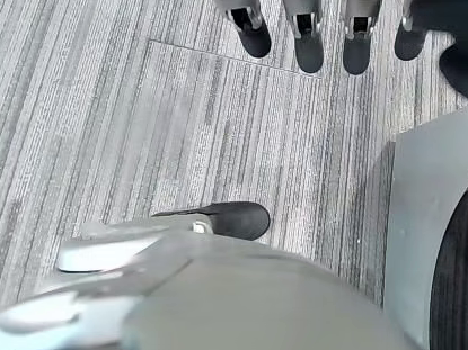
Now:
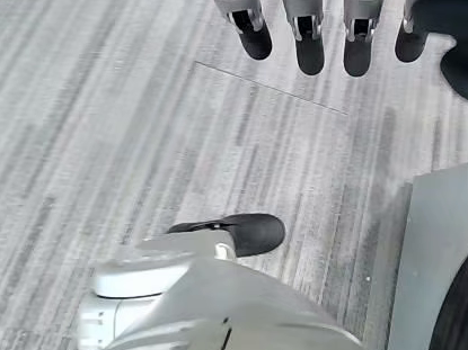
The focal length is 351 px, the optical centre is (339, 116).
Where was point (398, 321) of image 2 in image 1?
[393, 279]
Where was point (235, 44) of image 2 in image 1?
[190, 16]
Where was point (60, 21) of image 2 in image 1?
out of view
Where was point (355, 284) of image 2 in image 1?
[346, 247]
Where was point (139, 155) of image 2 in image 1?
[103, 147]
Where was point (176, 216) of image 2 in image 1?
[151, 205]
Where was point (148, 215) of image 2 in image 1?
[122, 206]
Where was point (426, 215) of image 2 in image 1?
[412, 173]
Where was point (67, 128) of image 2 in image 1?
[21, 127]
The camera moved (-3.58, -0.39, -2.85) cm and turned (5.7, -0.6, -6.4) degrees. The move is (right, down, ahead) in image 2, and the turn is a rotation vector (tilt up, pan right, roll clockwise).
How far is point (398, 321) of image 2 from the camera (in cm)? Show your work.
In image 1: (393, 279)
Lens distortion: small
Without the rotation = (393, 279) rotated by (-5.7, 0.6, 6.4) degrees = (378, 330)
Shift in x = 378 − 398 = -20 px
Pixels from centre = 378 − 339 = 39 px
Depth = (focal length × move right − pixels from centre × move ahead) ÷ shift = (351 × (-3.58) − 39 × (-2.85)) ÷ (-20) = (-1256.58 − (-111.15)) ÷ (-20) = -1145.43 ÷ (-20) = 57.3 cm
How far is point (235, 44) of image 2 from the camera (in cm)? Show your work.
In image 1: (190, 16)
Lens distortion: small
Without the rotation = (190, 16) rotated by (-5.7, 0.6, 6.4) degrees = (208, 38)
Shift in x = 208 − 235 = -27 px
Pixels from centre = 208 − 339 = -131 px
Depth = (focal length × move right − pixels from centre × move ahead) ÷ shift = (351 × (-3.58) − (-131) × (-2.85)) ÷ (-27) = (-1256.58 − 373.35) ÷ (-27) = -1629.93 ÷ (-27) = 60.4 cm
